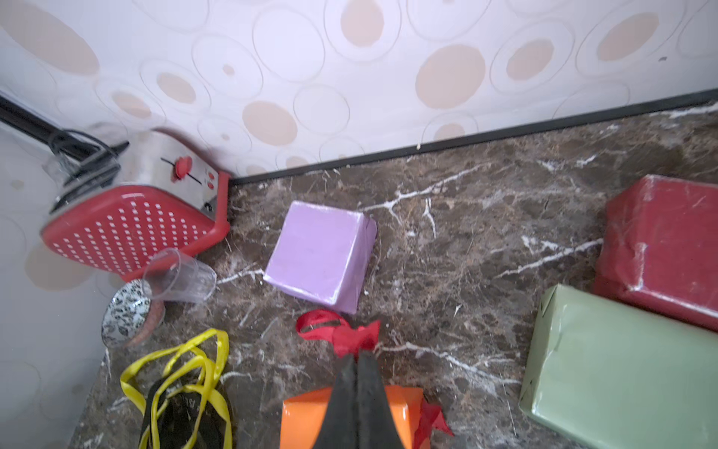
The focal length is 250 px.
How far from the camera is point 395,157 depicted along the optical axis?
504mm

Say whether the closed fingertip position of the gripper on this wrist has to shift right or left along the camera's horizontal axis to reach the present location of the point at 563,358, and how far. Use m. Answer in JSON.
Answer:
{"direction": "right", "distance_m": 0.206}

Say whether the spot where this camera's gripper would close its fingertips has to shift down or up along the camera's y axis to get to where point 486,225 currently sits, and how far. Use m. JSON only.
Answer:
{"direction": "up", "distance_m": 0.047}

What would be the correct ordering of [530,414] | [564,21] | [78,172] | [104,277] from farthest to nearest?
[104,277]
[78,172]
[564,21]
[530,414]

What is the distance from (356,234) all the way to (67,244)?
1.662 feet

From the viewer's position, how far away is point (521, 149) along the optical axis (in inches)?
16.50

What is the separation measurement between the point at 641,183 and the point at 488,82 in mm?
234

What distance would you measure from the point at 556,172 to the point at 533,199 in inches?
2.21

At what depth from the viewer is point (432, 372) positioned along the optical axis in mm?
333

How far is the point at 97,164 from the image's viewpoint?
1.478 feet

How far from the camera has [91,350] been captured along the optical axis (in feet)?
1.828

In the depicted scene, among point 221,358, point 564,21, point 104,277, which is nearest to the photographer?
point 564,21

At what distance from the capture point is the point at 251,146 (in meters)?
0.550

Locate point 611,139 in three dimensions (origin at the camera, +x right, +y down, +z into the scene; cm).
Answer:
(38.6, -11.8, 38.0)

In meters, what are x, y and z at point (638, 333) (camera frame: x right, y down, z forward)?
(0.269, 0.098, 0.239)

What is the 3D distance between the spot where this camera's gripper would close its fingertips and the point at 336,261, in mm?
261

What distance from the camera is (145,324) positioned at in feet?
1.473

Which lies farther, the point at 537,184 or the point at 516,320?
the point at 537,184

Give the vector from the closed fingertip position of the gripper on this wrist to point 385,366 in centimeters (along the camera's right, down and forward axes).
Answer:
(4.0, 13.7, 25.8)

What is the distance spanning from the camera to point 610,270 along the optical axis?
273 millimetres

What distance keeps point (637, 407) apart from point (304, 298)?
359 millimetres

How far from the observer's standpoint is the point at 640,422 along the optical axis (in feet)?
0.716

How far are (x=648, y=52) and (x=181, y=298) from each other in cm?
81.2

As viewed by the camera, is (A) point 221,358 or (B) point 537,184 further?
(A) point 221,358

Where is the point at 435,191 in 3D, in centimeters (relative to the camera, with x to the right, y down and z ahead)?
(13.5, -5.0, 43.6)

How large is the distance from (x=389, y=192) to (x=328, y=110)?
181mm

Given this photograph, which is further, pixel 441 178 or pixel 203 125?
pixel 203 125
